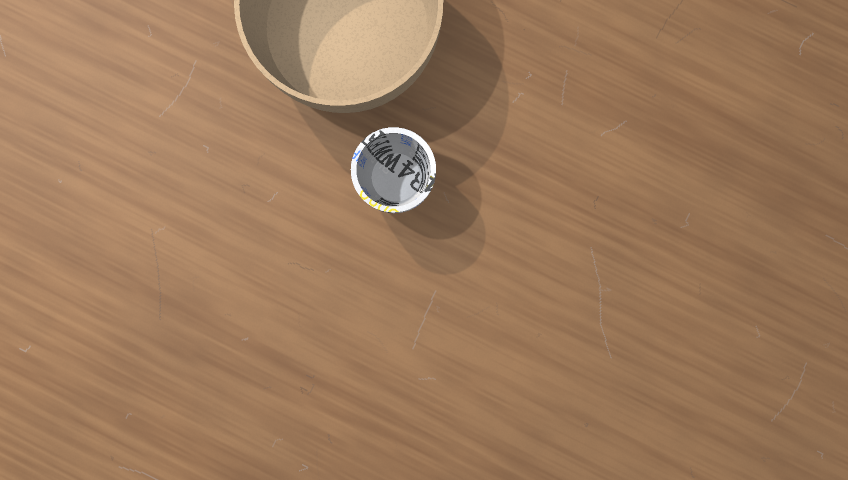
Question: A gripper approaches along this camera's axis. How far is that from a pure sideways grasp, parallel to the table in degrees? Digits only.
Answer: 87

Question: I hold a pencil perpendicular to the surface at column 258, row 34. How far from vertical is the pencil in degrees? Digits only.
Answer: 77

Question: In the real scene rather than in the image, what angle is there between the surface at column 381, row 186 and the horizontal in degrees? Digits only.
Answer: 1

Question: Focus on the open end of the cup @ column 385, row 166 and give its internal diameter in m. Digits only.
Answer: 0.039

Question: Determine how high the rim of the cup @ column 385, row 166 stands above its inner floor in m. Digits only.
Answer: 0.030

